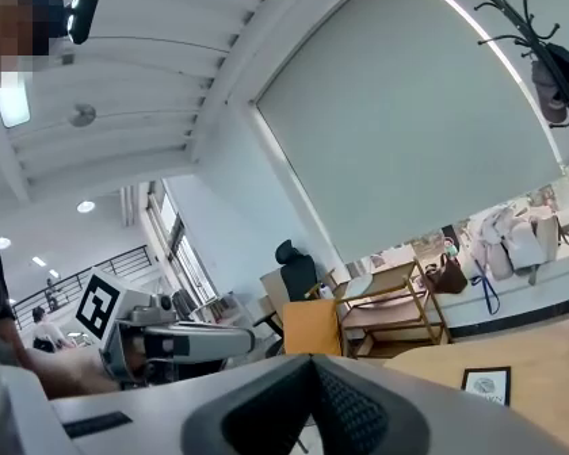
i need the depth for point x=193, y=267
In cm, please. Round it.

about 460 cm

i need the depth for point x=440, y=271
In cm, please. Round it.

about 101 cm

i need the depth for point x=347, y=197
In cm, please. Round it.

about 159 cm

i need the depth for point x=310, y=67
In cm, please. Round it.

about 150 cm

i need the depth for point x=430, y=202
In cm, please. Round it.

about 116 cm

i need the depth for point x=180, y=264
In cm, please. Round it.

about 518 cm

